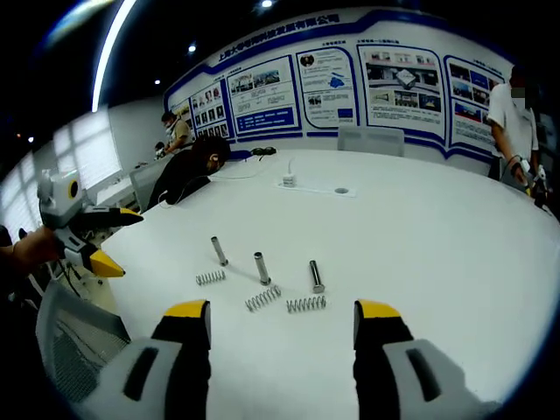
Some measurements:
Query: How far off is the spot at pixel (231, 143) from whoever took this picture, in metres? Round it.
Result: 3.0 m.
Query: How far off is the spot at pixel (402, 82) from whoever took this picture, in metres? Round it.
Result: 1.3 m.
Query: How far off is the spot at pixel (256, 135) from whoever took this picture, in metres? Round it.
Result: 2.6 m.
Query: How far off is the spot at pixel (159, 248) from whoever took this picture, in metres? Round it.
Result: 0.4 m.
Query: How far off is the spot at pixel (355, 96) from whoever took this picture, in metres? Round it.
Result: 1.6 m.
